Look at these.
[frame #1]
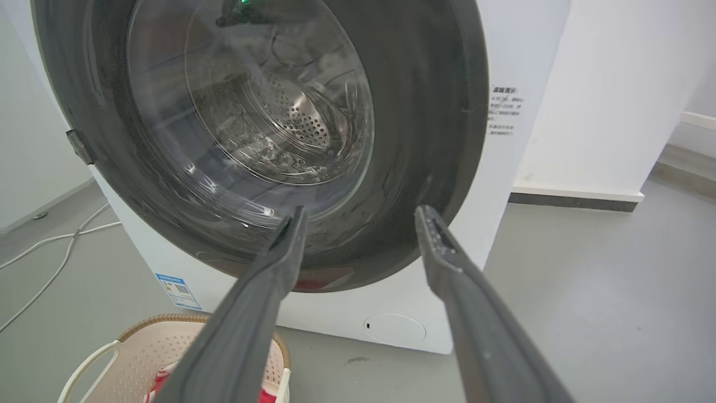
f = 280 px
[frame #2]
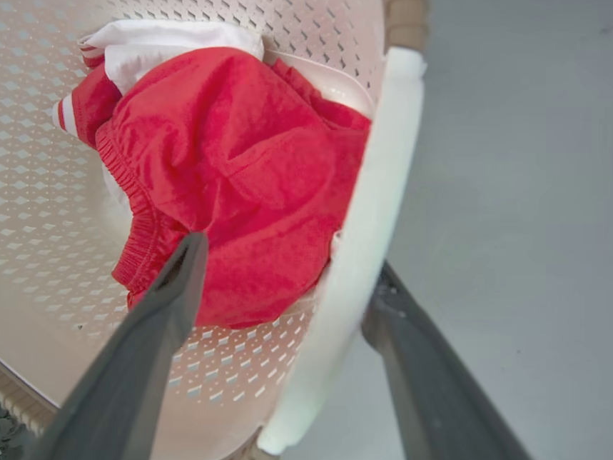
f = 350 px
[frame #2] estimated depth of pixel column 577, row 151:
21.9 cm
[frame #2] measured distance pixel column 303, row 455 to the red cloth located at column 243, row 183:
23.6 cm
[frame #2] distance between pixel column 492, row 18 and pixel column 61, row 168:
35.1 cm
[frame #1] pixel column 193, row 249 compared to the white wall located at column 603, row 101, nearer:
Pixel column 193, row 249
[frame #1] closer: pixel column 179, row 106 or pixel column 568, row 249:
Pixel column 179, row 106
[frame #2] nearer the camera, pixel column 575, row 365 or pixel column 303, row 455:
Pixel column 575, row 365
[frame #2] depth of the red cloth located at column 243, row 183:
20.7 cm
